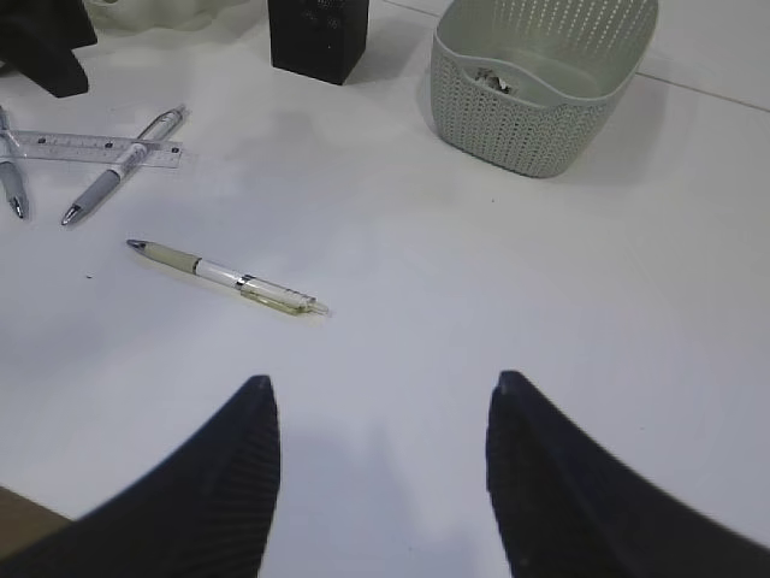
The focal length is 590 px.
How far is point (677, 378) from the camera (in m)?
0.392
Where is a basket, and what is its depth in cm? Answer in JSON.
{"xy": [531, 95], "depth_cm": 43.8}
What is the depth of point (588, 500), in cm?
7.4
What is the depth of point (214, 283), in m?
0.406
